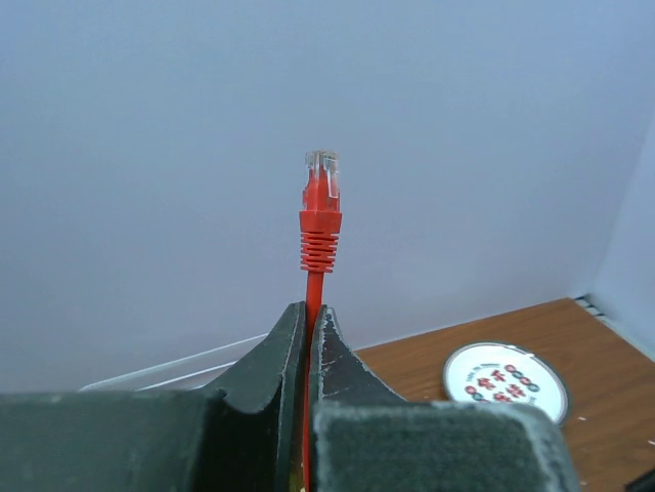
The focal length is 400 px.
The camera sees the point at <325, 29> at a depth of 50.6 cm.
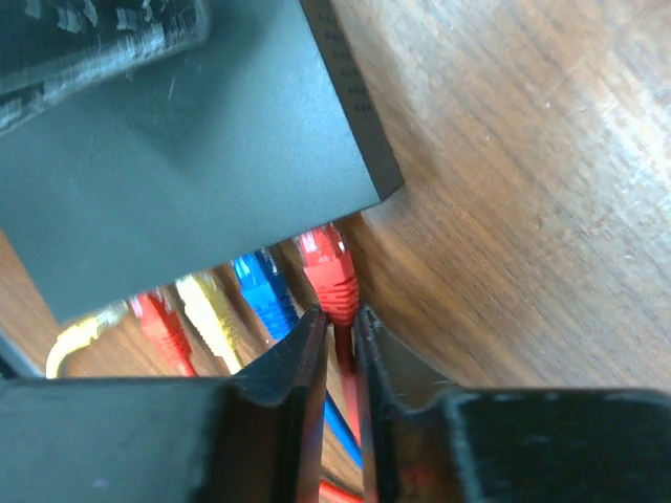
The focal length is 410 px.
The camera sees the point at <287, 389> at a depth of 7.2 cm.
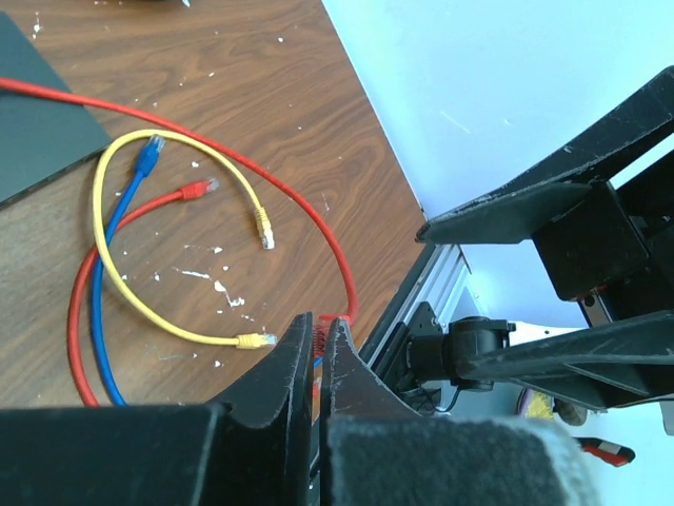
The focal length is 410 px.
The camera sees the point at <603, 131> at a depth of 17.4 cm.
